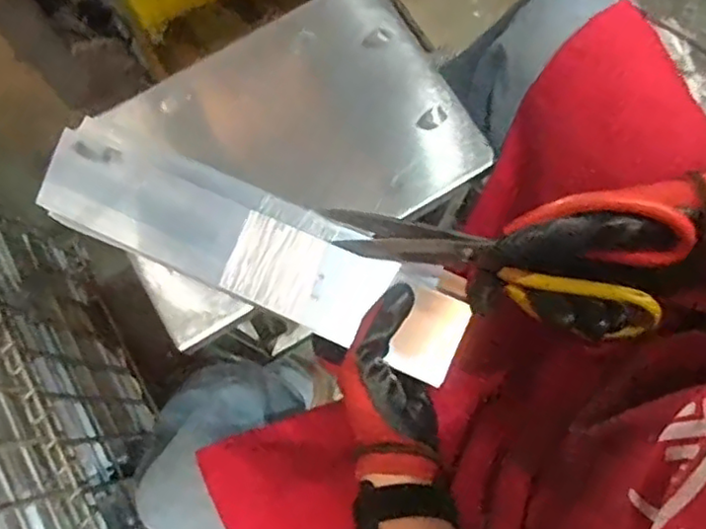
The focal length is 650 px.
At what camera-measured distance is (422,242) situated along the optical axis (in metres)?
0.442

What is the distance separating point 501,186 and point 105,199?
0.330 metres

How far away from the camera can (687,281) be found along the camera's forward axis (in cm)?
44.8

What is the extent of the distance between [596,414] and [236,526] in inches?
11.75

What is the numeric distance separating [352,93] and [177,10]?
648 millimetres

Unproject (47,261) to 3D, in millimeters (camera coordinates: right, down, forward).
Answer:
(-412, -5, 870)

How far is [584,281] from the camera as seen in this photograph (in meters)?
0.430

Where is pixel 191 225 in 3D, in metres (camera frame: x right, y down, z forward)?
(-0.120, -0.029, 0.477)

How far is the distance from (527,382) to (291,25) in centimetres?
37.9

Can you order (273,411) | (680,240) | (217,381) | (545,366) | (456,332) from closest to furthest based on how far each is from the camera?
(680,240) → (456,332) → (545,366) → (273,411) → (217,381)

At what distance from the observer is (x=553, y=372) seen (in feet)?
1.589

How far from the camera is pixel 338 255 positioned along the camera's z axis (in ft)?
1.524

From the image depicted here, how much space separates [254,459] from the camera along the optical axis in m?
0.546

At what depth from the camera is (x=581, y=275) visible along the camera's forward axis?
43.0 cm

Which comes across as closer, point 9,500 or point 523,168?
point 9,500

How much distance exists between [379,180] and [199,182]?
20.5cm

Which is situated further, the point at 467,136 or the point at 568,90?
the point at 467,136

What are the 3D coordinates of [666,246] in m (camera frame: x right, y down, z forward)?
(0.185, -0.011, 0.384)

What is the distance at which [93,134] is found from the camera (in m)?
0.489

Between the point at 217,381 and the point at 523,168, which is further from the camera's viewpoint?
the point at 217,381

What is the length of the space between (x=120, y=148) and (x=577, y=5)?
37.4 centimetres

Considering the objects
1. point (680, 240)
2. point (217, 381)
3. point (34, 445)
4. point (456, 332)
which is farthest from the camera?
point (217, 381)

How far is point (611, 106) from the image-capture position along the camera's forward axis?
49.5 centimetres
